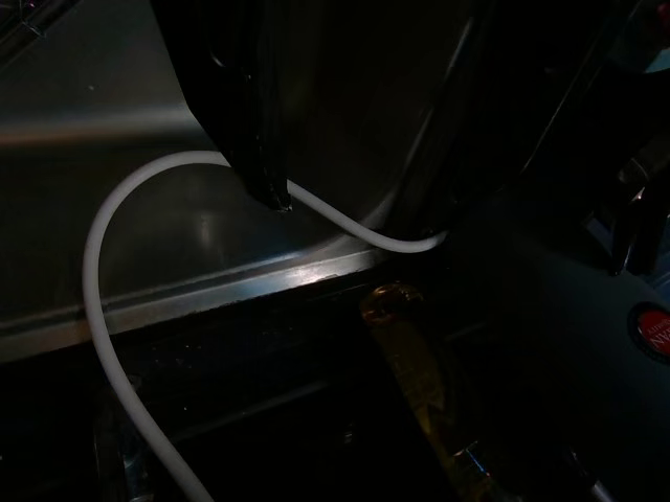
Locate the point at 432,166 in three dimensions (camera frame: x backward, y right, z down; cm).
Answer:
(-32.1, 7.6, -7.2)

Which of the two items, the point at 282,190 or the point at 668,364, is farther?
the point at 668,364

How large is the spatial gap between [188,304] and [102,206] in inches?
4.16

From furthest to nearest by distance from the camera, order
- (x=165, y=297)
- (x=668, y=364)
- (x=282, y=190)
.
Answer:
(x=165, y=297) > (x=668, y=364) > (x=282, y=190)

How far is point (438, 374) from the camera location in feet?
1.337

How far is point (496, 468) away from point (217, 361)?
0.272 m

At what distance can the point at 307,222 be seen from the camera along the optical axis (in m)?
0.389

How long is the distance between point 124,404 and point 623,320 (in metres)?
0.358

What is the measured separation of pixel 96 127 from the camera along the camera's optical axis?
383 millimetres

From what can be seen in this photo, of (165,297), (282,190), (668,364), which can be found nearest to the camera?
(282,190)

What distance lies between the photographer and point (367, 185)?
1.219 feet

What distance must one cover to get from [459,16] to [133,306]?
31.1cm

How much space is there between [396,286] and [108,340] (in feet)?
0.889

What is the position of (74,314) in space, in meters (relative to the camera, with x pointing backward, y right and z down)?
(-0.307, -0.194, 0.041)

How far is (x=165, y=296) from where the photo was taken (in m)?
0.336

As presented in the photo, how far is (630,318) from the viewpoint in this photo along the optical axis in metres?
0.295

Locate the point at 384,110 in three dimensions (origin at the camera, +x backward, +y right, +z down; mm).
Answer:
(-338, 41, -122)

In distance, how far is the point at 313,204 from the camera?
36.4 cm

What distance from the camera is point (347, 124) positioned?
38.0cm

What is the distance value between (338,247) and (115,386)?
209mm

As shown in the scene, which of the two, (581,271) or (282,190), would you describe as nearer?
(282,190)

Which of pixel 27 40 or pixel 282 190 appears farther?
pixel 27 40

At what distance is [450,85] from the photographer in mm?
279
